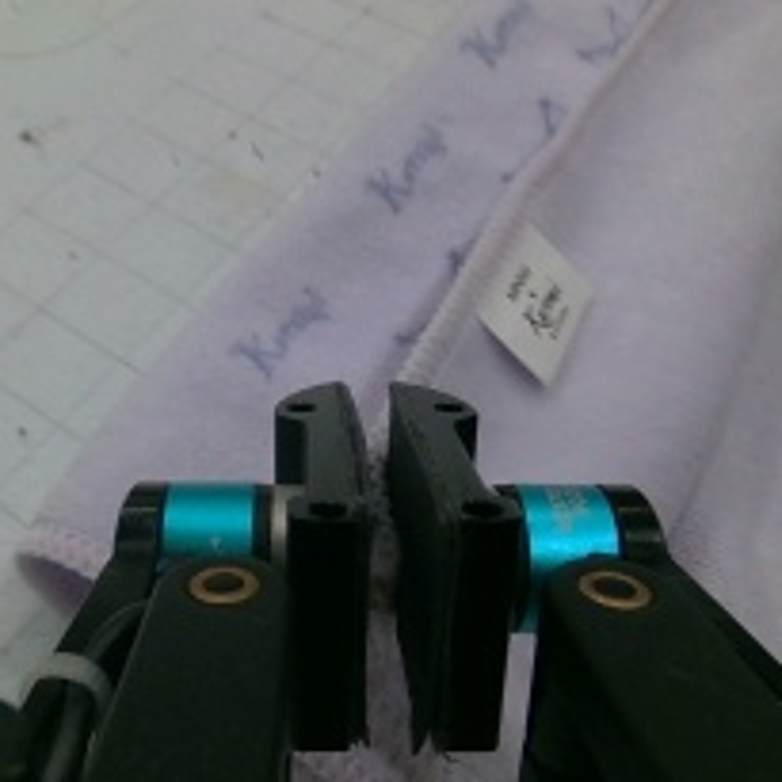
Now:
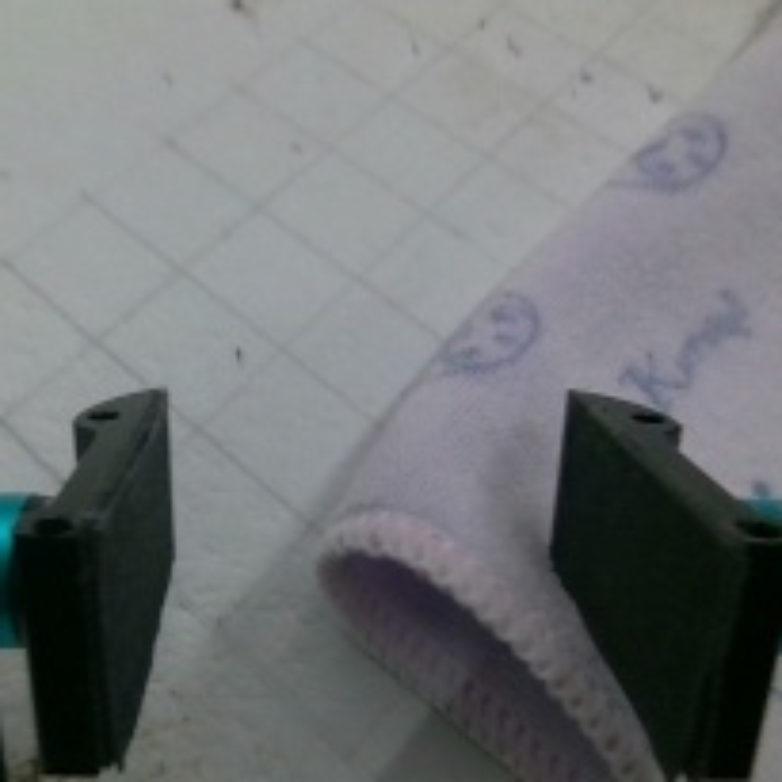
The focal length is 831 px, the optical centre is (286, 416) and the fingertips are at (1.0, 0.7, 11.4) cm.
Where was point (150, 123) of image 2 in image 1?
out of view
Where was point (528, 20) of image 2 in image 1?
[270, 129]
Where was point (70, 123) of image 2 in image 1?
out of view
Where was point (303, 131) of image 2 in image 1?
[79, 240]
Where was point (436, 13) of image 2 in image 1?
[194, 129]
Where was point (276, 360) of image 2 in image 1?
[53, 434]
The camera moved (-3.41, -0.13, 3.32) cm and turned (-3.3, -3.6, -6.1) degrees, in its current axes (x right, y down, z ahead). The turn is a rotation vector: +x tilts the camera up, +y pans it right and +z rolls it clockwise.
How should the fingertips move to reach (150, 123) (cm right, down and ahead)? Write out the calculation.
Same point in image 1: out of view, so can't triangulate
Depth by eye ~ 15.9 cm
Right of the camera = (x - centre x) * depth / focal length = (150 - 286) * 15.9 / 831 = -2.6 cm
Down from the camera = (y - centre y) * depth / focal length = (123 - 416) * 15.9 / 831 = -5.6 cm
Offset = (right, down, depth) - fingertips = (-2.6, -5.6, 15.9) - (1.0, 0.7, 11.4) = (-3.6, -6.3, 4.5) cm
Between the fingers? no
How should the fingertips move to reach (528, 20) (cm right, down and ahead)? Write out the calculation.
Same point in image 1: (270, 129)
Lens distortion: small
Without the rotation = (270, 129) rotated by (3.3, 3.6, 6.1) degrees = (356, 76)
Disparity in x = 356 - 528 = -172 px
Pixels from centre = 356 - 286 = 70 px
Depth = (focal length * move right - pixels from centre * move ahead) / disparity = (831 * (-3.41) - 70 * 3.32) / (-172) = (-2833.71 - 232.4) / (-172) = -3066.11 / (-172) = 17.8 cm
Right of the camera = (x - centre x) * depth / focal length = (528 - 286) * 17.8 / 831 = 5.2 cm
Down from the camera = (y - centre y) * depth / focal length = (20 - 416) * 17.8 / 831 = -8.5 cm
Offset = (right, down, depth) - fingertips = (5.2, -8.5, 17.8) - (1.0, 0.7, 11.4) = (4.2, -9.2, 6.4) cm
Between the fingers? no
